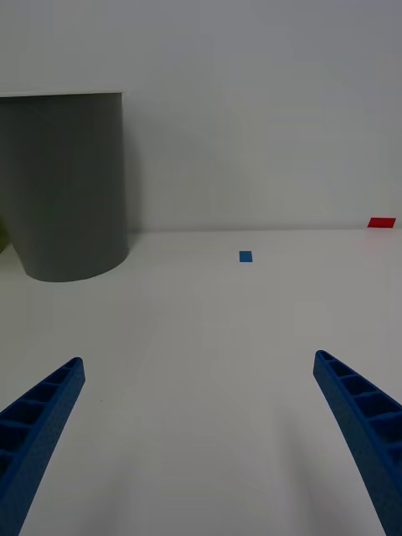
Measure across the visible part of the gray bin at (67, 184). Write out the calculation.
True size ≈ 25.2 cm
Opposite edges: (58, 94), (66, 282)
Apparent size = sqrt((66 - 58)^2 + (282 - 94)^2) = 188 px
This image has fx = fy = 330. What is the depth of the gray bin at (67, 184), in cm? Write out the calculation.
Distance = focal length * true size / apparent size = 330 * 25.2 / 188 = 44.2 cm
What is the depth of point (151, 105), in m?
0.530
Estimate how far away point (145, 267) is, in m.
0.518
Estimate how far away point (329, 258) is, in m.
0.488
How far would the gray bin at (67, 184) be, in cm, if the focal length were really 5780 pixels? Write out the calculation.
Distance = focal length * true size / apparent size = 5780 * 25.2 / 188 = 774.8 cm
